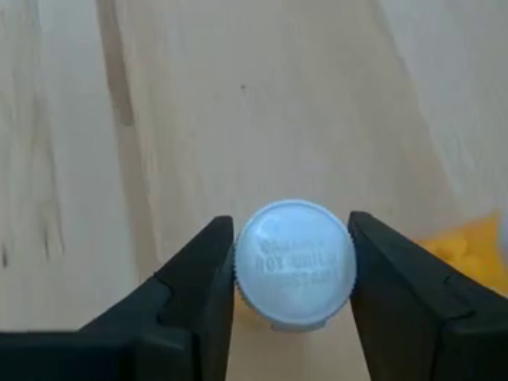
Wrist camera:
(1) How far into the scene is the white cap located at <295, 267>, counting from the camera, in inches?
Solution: Around 3.7 inches.
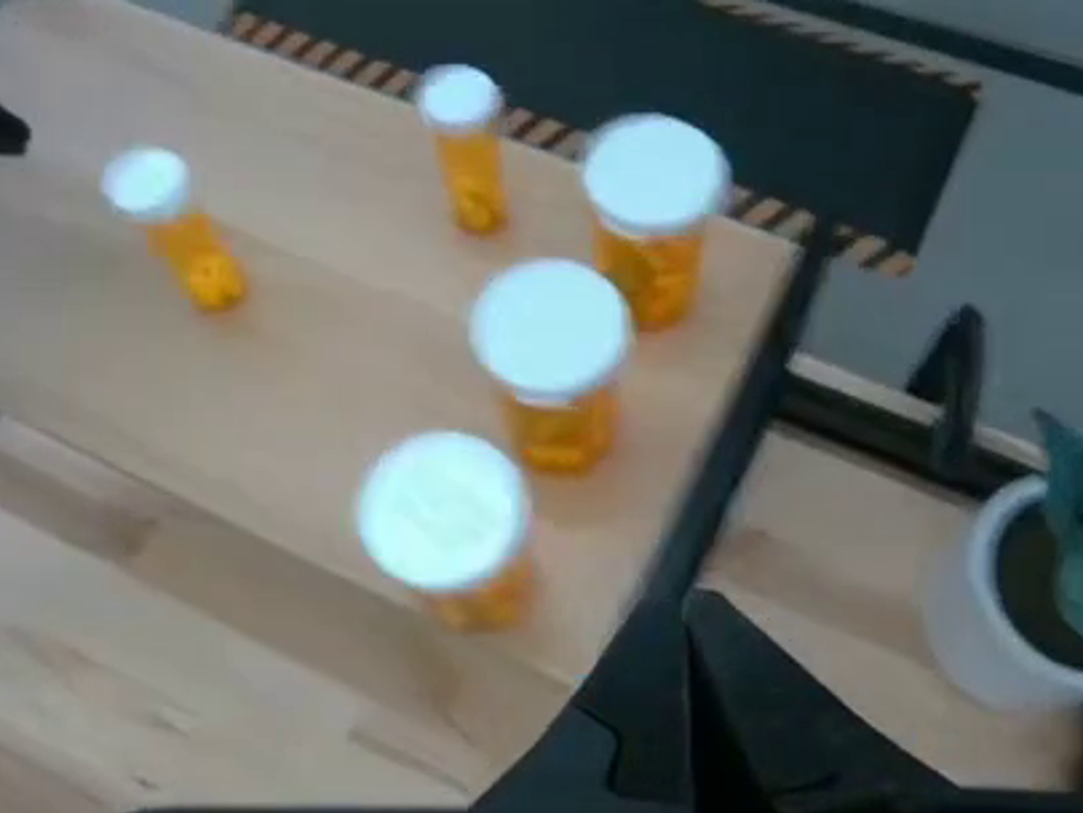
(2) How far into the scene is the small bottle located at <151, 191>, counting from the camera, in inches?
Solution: Around 11.1 inches.
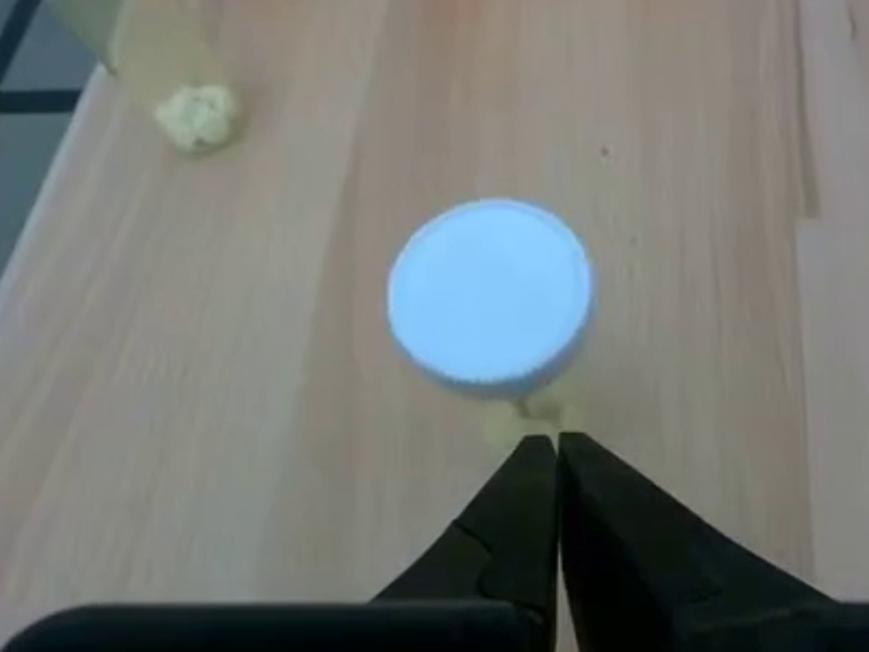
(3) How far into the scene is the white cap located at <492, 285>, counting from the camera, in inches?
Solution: Around 3.5 inches.
